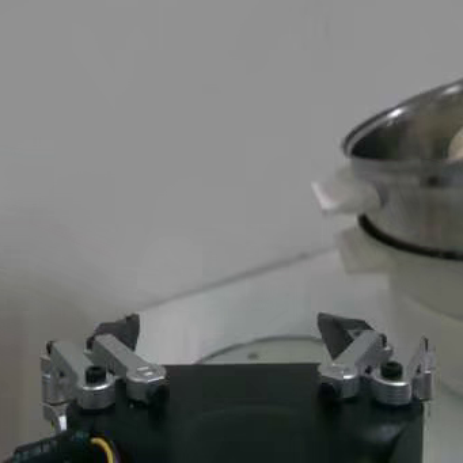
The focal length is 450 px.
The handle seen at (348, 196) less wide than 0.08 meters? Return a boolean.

True

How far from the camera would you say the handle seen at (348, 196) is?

Roughly 36.7 centimeters

